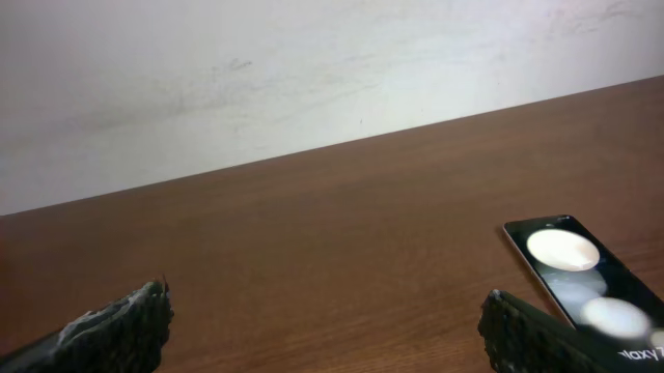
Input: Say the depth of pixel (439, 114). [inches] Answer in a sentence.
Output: Measured from the camera, pixel (439, 114) is 24.9 inches away.
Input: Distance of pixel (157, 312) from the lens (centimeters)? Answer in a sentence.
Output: Pixel (157, 312) appears at a camera distance of 8.8 centimeters.
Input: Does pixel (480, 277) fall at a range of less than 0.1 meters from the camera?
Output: No
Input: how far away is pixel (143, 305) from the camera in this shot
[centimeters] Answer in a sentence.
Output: The range from the camera to pixel (143, 305) is 8.2 centimeters.
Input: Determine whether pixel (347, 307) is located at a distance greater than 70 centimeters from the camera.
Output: No
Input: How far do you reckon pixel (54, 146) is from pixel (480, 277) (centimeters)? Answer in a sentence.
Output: The Euclidean distance from pixel (54, 146) to pixel (480, 277) measures 67.6 centimeters.
